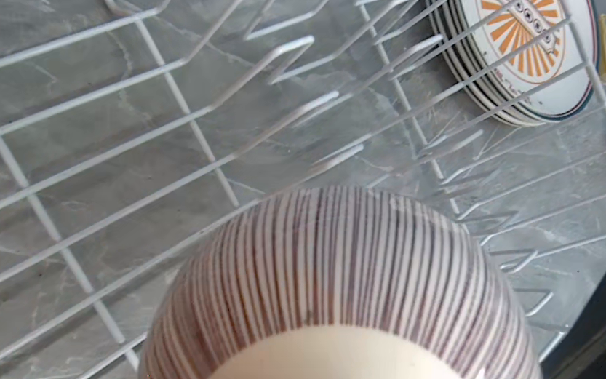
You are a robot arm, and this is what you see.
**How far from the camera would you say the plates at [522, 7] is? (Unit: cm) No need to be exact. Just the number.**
42

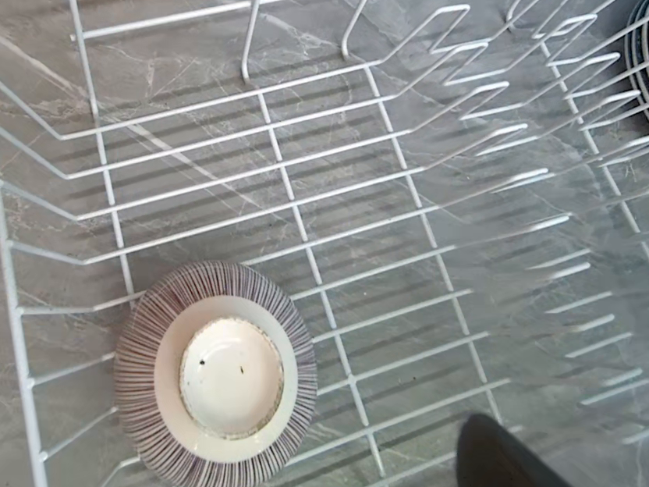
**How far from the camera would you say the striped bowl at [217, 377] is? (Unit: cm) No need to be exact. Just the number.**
25

